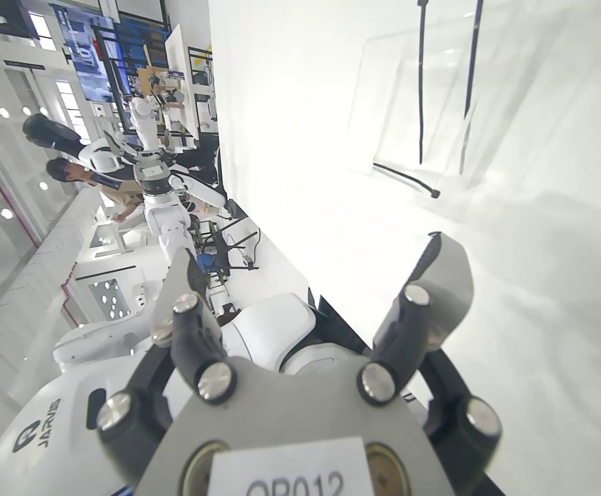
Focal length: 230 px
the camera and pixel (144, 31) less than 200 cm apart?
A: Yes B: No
B
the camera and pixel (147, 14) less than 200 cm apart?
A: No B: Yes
A
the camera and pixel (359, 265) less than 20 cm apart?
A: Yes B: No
B
